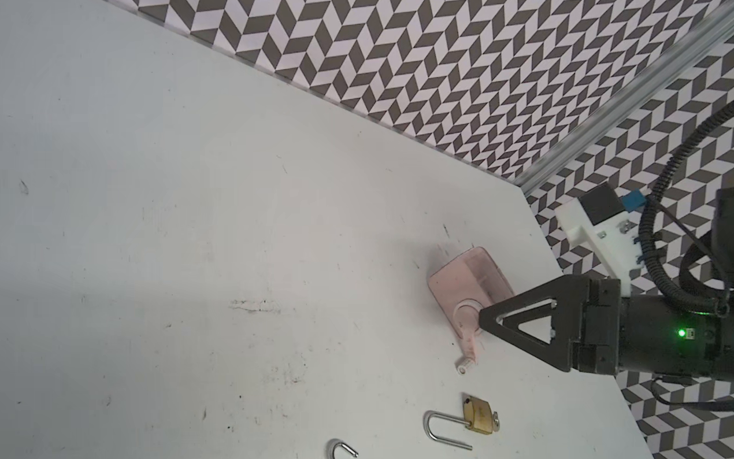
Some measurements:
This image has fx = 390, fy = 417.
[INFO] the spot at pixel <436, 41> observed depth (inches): 21
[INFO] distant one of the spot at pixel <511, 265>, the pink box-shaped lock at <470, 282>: spot at pixel <511, 265>
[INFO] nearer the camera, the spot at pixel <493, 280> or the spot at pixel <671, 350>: spot at pixel <671, 350>
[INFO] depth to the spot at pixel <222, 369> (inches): 10
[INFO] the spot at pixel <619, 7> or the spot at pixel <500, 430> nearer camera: spot at pixel <500, 430>
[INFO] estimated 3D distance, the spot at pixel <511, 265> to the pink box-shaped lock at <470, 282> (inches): 9
